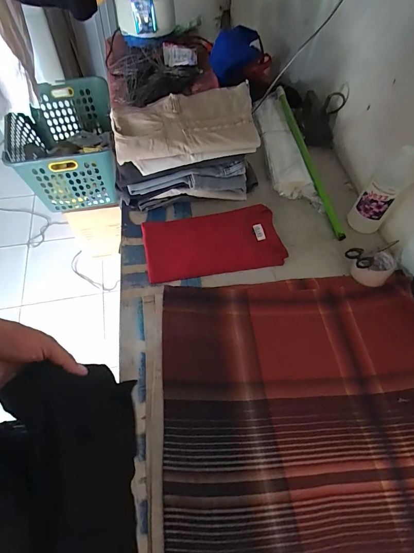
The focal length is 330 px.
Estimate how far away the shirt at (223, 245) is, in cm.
81.2
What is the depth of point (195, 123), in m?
0.768
